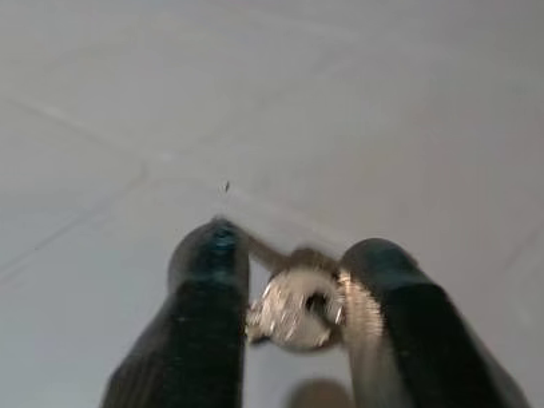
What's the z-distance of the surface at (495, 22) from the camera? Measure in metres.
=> 0.265 metres.
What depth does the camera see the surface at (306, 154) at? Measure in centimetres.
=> 19.5 centimetres.
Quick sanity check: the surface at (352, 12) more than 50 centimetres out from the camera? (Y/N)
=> N.
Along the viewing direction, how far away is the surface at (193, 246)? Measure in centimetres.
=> 9.8 centimetres.
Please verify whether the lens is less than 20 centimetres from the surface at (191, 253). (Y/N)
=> Y.
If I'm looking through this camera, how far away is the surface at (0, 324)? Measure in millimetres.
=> 145 millimetres.
